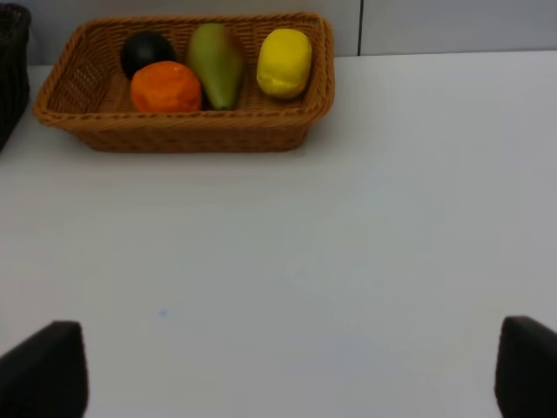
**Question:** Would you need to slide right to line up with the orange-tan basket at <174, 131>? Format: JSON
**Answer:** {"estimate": false}

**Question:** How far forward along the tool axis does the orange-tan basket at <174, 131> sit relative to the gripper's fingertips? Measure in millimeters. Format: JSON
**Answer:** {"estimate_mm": 404}

